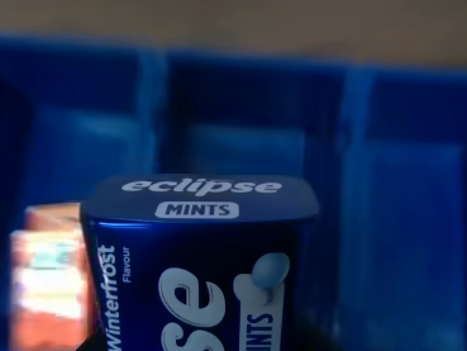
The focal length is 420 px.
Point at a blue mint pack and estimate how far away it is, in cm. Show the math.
Position in the image: (196, 236)
Edges: (98, 295), (292, 295)
Size in pixels = 292 - 98 = 194 px
Physical size ~ 3.0 cm
Depth = focal length * physical size / size in pixels = 420 * 3.0 / 194 = 6.5 cm
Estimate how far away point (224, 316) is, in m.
0.063
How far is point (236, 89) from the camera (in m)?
0.230
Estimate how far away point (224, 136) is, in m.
0.277
